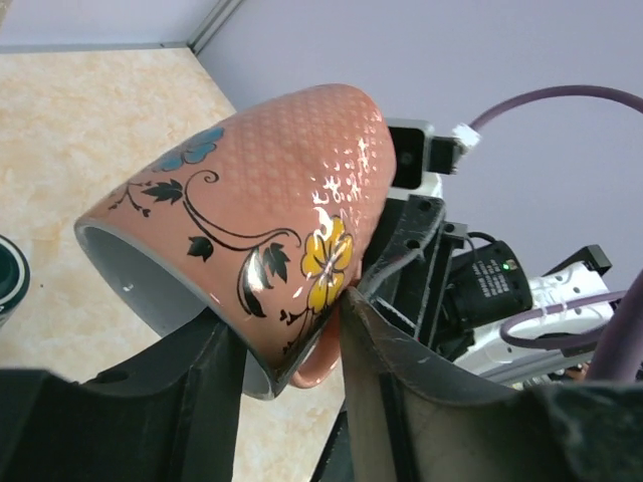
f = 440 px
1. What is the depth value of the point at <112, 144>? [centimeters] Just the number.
61
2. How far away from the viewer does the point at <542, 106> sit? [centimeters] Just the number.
78
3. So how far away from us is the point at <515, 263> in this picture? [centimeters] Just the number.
32
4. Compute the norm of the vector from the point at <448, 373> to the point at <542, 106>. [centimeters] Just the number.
83
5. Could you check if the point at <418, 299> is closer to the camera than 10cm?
no
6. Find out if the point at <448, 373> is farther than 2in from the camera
yes
